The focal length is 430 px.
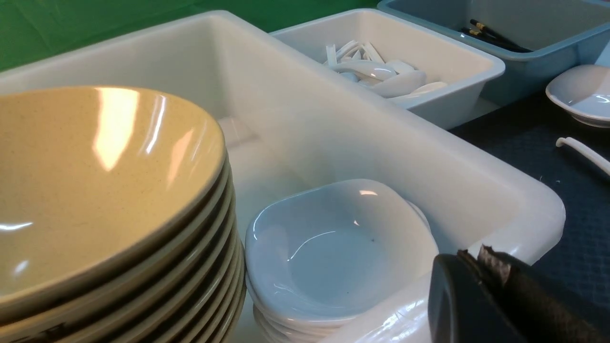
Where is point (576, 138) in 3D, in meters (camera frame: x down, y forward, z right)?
(-0.046, 0.522, 0.324)

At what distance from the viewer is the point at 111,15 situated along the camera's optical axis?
1.806 ft

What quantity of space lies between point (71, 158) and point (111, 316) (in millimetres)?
176

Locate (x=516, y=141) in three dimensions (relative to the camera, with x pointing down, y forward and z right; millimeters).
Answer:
(-43, 533, 258)

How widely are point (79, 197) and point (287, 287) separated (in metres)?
0.166

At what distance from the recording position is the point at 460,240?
1.013 ft

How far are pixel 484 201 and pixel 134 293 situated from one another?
21.2 centimetres

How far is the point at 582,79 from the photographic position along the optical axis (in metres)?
0.586

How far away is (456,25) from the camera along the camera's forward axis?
2.609 ft

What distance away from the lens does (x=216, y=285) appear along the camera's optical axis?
0.237 metres

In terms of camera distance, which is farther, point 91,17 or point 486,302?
point 91,17

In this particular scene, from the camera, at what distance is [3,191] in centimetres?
29.6

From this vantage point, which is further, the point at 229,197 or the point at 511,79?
the point at 511,79

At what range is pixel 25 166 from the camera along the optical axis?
30.6cm

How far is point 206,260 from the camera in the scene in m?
0.228

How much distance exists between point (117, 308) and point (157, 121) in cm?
16.0

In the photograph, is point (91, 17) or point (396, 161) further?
point (91, 17)

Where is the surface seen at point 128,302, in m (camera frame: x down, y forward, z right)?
(0.055, 0.188, -0.078)

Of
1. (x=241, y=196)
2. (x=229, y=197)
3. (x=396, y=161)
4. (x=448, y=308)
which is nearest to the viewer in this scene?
(x=448, y=308)

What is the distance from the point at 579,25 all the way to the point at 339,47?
1.154 ft

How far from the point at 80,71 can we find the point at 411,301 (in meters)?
0.484

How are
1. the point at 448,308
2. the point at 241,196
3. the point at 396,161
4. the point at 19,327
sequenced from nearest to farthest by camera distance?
the point at 448,308 → the point at 19,327 → the point at 396,161 → the point at 241,196

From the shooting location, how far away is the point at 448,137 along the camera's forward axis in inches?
12.03
